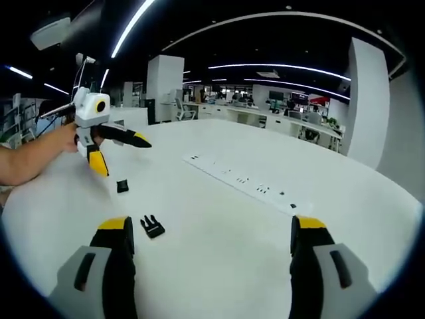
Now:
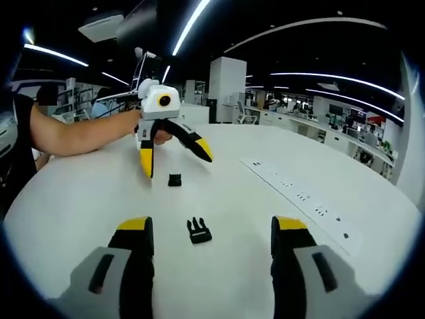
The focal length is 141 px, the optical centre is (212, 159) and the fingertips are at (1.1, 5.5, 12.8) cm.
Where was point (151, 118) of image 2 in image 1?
[89, 125]
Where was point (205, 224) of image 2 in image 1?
[156, 219]
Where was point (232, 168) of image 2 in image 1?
[173, 165]
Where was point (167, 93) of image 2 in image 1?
[102, 98]
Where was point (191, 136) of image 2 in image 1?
[127, 133]
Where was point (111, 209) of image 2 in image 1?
[73, 223]
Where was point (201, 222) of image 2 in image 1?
[152, 218]
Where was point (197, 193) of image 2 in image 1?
[144, 194]
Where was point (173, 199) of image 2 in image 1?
[124, 202]
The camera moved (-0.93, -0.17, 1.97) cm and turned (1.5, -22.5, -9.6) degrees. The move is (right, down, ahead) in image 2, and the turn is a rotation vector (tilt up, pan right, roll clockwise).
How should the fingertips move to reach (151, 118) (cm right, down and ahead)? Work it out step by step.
Same point in image 1: (89, 125)
Lens distortion: too large to triangulate
Depth: about 22.6 cm
Right of the camera: about -10.7 cm
Down from the camera: about -7.2 cm
From the fingertips = (right, down, depth) - fingertips = (-10.7, -7.2, 22.6) - (1.1, 5.5, 12.8) = (-11.8, -12.7, 9.8) cm
Would the fingertips close on that exact spot? no
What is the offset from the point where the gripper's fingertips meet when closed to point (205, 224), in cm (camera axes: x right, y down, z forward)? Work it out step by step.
Same point in image 1: (156, 219)
Lens distortion: too large to triangulate
Depth: about 14.2 cm
Right of the camera: about -0.7 cm
Down from the camera: about 7.1 cm
From the fingertips = (right, down, depth) - fingertips = (-0.7, 7.1, 14.2) - (1.1, 5.5, 12.8) = (-1.8, 1.6, 1.4) cm
Would the fingertips close on that exact spot? maybe
